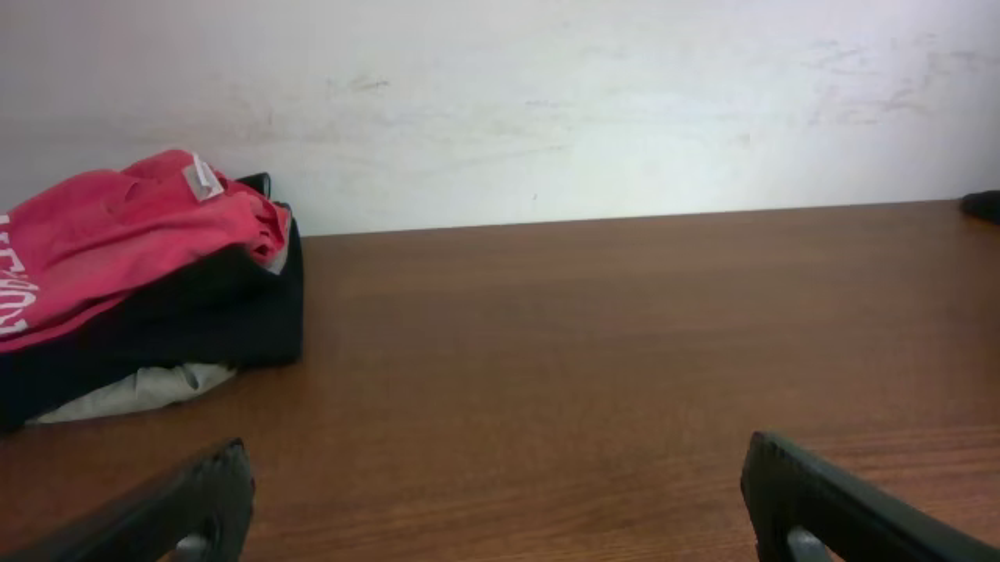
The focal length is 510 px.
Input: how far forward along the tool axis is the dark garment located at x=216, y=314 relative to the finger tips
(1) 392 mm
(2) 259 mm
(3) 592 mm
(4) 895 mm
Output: (2) 259 mm
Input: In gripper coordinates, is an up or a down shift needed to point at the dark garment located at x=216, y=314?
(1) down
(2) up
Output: (1) down
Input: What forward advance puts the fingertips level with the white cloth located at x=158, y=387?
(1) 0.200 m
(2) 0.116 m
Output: (1) 0.200 m
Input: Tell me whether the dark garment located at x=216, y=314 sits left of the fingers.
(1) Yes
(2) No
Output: (1) Yes
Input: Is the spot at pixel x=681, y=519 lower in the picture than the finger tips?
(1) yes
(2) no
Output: (1) yes
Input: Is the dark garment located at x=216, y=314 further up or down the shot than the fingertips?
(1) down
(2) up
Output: (2) up
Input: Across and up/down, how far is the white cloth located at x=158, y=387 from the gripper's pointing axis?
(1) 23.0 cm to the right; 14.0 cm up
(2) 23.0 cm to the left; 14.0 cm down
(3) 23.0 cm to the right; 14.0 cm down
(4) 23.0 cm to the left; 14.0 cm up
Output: (2) 23.0 cm to the left; 14.0 cm down
